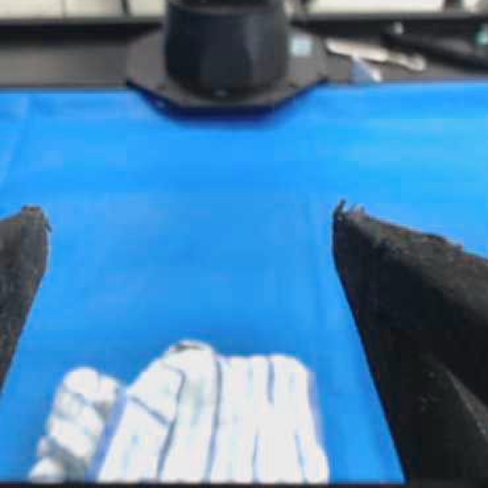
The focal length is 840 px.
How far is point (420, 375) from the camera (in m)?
0.134
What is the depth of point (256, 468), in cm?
42.7
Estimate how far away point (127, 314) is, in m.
0.564
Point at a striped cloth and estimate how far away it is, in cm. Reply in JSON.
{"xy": [206, 417], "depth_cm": 45.4}
